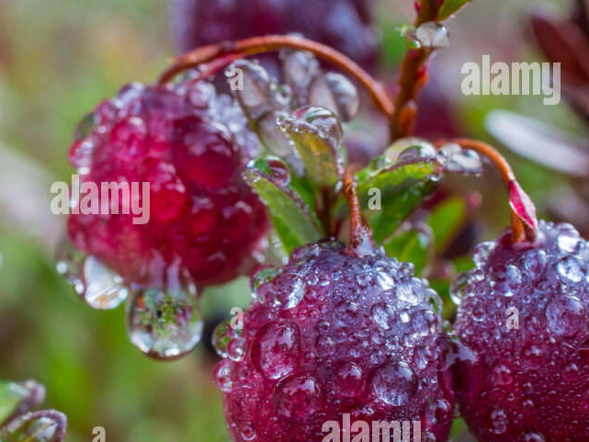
* **the cluster of cranberries near [405, 368] → the plant branch near [279, 45] length:** 2.1 centimeters
* **the plant branch near [279, 45] depth:** 9.7 centimeters
* **the ripe cranberry near [337, 374] depth estimate:** 9.1 centimeters
* **pixel [150, 167] observed depth:** 10.0 centimeters
* **d(pixel [259, 356], the ripe cranberry near [337, 374]):** 0.5 centimeters
* **the cluster of cranberries near [405, 368] depth from viewpoint:** 9.0 centimeters
* **range pixel [266, 380] to pixel [171, 263]:** 1.2 centimeters
* **pixel [266, 380] depth (from camera):** 9.3 centimeters
